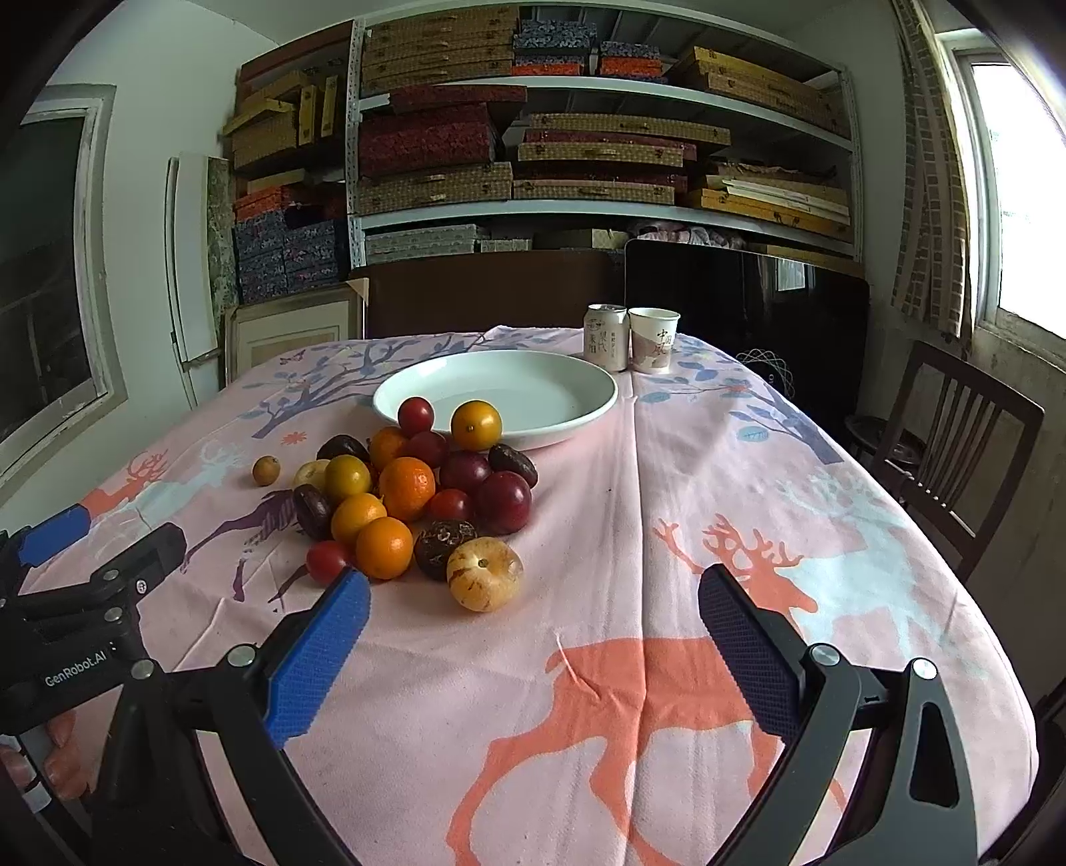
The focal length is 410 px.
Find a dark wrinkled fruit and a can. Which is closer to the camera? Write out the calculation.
Dark wrinkled fruit: pixel (442, 536), depth ≈ 23.7 cm
Can: pixel (605, 320), depth ≈ 52.0 cm
Compare the depths: 23.7 < 52.0
Closer to the camera: dark wrinkled fruit
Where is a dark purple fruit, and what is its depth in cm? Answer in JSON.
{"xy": [312, 506], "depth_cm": 24.5}
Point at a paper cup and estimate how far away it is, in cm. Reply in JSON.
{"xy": [653, 326], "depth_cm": 50.7}
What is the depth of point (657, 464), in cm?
33.6
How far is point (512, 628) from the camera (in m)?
0.20
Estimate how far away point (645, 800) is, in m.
0.12
